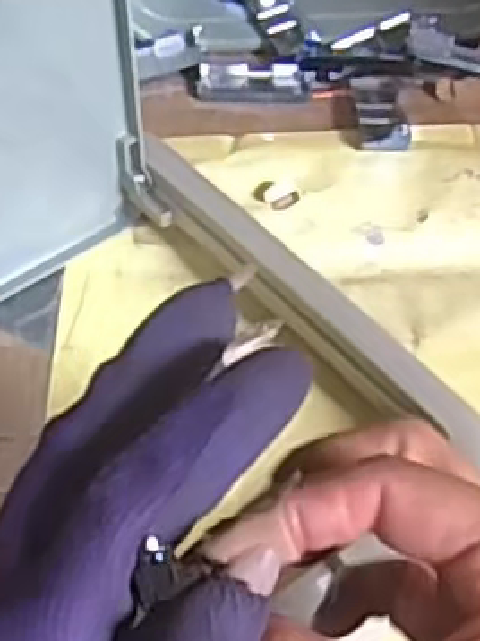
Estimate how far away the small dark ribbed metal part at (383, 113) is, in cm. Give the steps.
Edges: (380, 76), (380, 151)
Physical size ≈ 3.5 cm
Size in the image = 151 - 76 = 75 px
Focal length ≈ 1100 px
Distance = focal length · physical size / size in the image = 1100 · 3.5 / 75 = 51.3 cm
